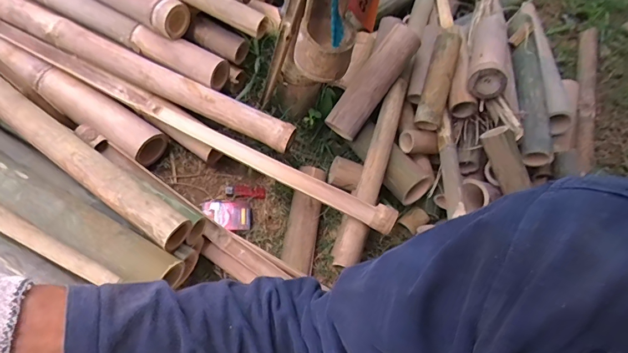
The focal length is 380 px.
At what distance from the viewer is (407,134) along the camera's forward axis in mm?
810

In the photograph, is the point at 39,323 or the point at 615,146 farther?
the point at 615,146

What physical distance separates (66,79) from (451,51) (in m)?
0.79

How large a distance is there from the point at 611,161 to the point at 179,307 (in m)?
1.08

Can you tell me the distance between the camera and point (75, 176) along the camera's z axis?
0.60 m

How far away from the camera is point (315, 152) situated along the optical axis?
891mm

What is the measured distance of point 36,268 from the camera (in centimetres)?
57.5

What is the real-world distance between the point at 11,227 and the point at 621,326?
0.72 meters

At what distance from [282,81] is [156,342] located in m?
0.59

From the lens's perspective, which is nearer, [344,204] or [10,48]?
[344,204]

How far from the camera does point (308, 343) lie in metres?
0.32

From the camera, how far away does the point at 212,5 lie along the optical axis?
0.71 m

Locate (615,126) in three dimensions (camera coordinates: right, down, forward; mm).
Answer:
(798, -133, 1016)

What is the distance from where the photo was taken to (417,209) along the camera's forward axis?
84.9 cm

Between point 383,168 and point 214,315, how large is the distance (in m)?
0.49

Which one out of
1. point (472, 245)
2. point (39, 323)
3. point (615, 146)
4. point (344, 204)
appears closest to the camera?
point (472, 245)

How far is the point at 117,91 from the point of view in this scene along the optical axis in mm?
770

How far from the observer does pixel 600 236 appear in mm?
175

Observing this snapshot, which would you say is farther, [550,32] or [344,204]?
[550,32]

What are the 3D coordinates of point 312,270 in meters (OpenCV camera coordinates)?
(-0.003, 0.191, 0.783)

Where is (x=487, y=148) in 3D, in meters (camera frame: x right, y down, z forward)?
(0.332, -0.053, 0.733)

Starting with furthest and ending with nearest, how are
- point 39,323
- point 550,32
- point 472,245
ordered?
point 550,32 → point 39,323 → point 472,245

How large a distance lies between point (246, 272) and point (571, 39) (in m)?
1.21
